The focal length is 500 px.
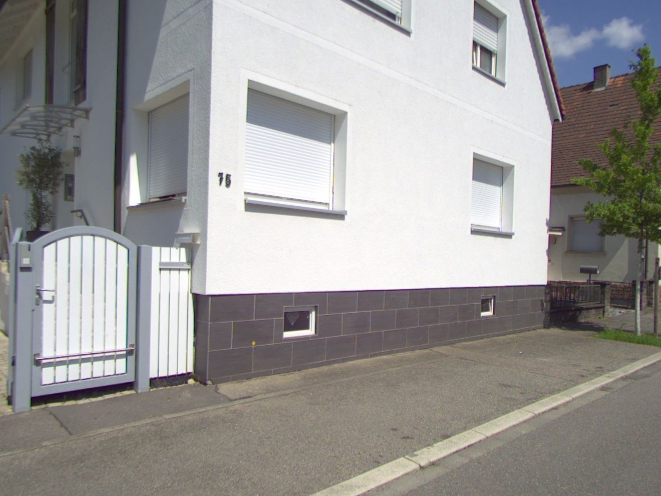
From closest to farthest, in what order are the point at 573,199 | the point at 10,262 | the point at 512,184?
the point at 10,262
the point at 512,184
the point at 573,199

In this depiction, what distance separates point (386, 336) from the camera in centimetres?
743

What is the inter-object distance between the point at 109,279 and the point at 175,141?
2.28 meters

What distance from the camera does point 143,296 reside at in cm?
502

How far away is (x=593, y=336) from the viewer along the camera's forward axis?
33.7 feet

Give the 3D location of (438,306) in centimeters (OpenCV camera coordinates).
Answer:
(181, 95, 837)

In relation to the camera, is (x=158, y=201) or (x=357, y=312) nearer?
(x=158, y=201)

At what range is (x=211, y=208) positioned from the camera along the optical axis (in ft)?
17.5

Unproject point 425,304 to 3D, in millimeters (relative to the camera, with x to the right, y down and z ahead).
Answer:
(1541, 880, 8112)

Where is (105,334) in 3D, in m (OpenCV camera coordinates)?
(-2.23, 0.83, 4.84)

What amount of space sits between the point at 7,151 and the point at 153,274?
10549 millimetres

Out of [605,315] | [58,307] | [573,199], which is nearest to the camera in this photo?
[58,307]

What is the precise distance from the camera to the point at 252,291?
18.7ft

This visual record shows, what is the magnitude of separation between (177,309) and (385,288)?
10.5ft

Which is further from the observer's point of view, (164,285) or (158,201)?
(158,201)

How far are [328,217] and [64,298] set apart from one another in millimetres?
3294

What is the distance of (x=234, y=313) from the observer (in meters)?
5.51

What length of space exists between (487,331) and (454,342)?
1.24 meters

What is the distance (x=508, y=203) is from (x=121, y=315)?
8.04 m

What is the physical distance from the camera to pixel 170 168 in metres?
6.55

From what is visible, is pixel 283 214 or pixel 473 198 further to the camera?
pixel 473 198

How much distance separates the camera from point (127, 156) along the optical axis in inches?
272

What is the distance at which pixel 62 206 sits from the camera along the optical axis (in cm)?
928
